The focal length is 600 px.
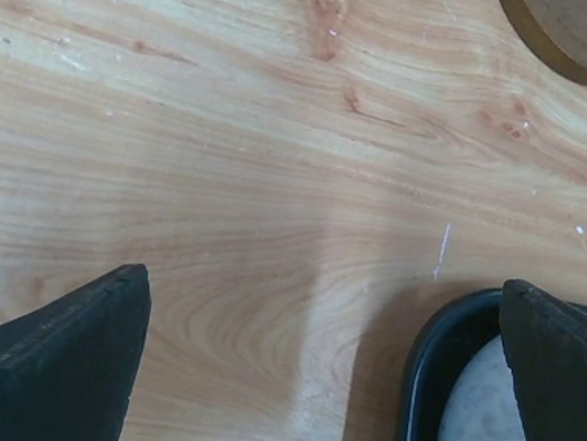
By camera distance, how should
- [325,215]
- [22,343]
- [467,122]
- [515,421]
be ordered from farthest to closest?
[467,122]
[325,215]
[515,421]
[22,343]

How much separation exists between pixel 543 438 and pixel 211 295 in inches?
4.38

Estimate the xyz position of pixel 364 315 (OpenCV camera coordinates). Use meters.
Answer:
(0.025, 0.034, 0.213)

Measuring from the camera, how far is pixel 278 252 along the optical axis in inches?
8.08

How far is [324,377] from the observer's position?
0.675 feet

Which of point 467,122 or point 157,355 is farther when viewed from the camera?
point 467,122

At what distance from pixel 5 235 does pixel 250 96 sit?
0.088 metres

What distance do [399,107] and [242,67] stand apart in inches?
2.44

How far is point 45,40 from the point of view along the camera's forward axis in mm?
187

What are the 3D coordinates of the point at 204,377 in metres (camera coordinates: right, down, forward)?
(-0.028, 0.049, 0.192)

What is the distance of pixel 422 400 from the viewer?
0.636 ft

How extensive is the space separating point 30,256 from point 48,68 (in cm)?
5.8

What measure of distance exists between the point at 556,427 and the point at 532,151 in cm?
16.2

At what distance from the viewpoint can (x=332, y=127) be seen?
21.7 centimetres

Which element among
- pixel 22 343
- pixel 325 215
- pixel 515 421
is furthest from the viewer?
pixel 325 215

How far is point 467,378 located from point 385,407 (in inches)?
1.69

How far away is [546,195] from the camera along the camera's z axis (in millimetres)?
247

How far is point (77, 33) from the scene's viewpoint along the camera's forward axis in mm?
191

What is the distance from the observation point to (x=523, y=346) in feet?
0.423

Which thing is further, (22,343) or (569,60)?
(569,60)

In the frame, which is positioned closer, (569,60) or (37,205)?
(37,205)

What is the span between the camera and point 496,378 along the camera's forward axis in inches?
6.62

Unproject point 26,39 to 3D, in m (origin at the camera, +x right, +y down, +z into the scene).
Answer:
(-0.081, -0.055, 0.186)
